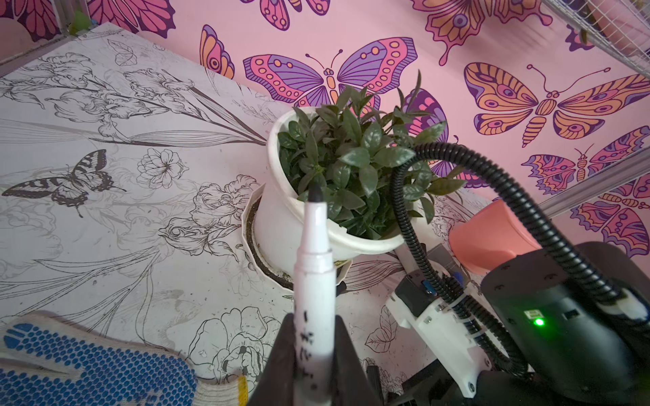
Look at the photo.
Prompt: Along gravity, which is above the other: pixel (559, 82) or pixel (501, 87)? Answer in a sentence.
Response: It's pixel (559, 82).

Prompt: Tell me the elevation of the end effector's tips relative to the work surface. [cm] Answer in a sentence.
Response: The drop is 17.9 cm.

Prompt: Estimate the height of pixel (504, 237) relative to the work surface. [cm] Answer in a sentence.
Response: Its height is 9.2 cm.

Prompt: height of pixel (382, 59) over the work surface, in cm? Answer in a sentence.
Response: Its height is 15.3 cm.

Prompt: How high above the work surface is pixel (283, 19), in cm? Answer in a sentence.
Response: It's 12.9 cm up.

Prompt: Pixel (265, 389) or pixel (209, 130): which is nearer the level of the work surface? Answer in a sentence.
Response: Pixel (209, 130) is lower.

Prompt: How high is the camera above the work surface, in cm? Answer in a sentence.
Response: The camera is at 27.6 cm.

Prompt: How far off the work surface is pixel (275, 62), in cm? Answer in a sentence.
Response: It's 5.9 cm up.

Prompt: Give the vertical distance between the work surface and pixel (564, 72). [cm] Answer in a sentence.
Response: It's 28.2 cm up.

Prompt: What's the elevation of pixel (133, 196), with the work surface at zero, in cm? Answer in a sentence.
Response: Its height is 0.0 cm.

